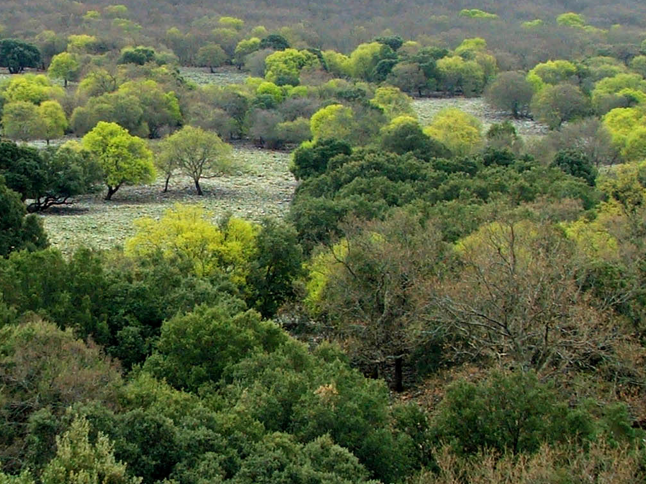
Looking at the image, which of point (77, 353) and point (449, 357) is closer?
point (77, 353)

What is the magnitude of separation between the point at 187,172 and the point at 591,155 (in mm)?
23474

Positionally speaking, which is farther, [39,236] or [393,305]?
[39,236]

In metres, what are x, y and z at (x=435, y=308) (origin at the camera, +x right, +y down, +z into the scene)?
(2.72, 1.60, 24.86)

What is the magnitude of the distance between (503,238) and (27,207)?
23326 mm

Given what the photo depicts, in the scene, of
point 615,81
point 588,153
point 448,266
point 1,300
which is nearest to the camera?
point 1,300

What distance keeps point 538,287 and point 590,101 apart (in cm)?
5541

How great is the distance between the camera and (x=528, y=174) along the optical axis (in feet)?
139

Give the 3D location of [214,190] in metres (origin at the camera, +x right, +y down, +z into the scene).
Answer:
(-5.76, -2.76, 52.88)

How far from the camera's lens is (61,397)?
1772cm

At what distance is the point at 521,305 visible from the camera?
2290 cm

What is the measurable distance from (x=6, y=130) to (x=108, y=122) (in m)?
12.2

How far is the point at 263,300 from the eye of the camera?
2985 centimetres

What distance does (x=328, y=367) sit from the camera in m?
20.2

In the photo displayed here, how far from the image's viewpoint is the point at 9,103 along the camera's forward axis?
63663 mm

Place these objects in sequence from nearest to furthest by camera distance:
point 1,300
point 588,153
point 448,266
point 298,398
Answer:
point 298,398
point 1,300
point 448,266
point 588,153

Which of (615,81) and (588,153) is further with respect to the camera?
(615,81)

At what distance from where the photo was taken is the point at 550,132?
217ft

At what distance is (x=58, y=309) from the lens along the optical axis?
2302 cm

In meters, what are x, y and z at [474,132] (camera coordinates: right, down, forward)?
(9.17, -6.68, 61.63)

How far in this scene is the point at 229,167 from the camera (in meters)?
54.0

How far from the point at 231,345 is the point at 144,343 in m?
3.18

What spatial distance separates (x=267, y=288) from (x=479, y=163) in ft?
61.6
